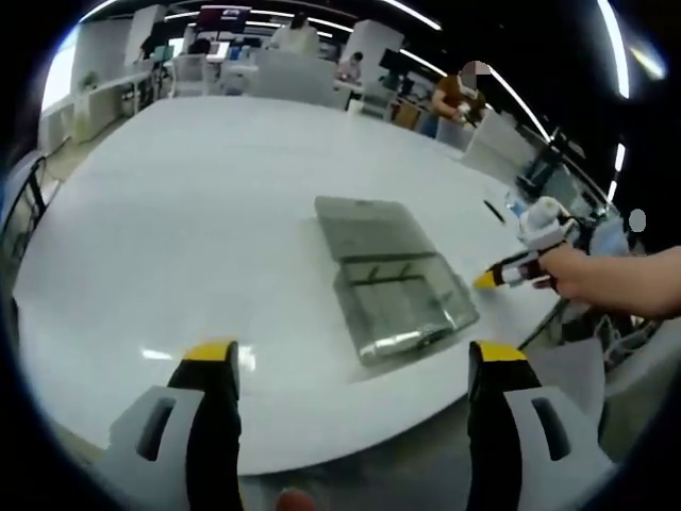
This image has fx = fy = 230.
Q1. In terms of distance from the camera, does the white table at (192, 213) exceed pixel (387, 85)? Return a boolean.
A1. false

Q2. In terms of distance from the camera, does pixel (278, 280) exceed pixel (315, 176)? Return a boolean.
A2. false

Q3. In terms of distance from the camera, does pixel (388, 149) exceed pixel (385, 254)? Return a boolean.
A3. true

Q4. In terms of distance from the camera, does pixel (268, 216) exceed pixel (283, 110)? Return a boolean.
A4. false

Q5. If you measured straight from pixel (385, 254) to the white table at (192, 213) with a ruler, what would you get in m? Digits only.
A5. 0.286

